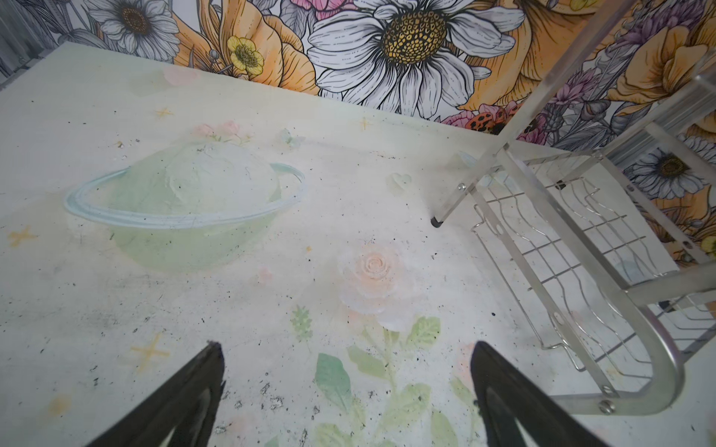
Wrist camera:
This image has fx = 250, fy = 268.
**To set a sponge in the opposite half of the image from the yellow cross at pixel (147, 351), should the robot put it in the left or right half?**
right

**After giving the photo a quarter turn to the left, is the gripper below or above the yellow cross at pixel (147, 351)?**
above

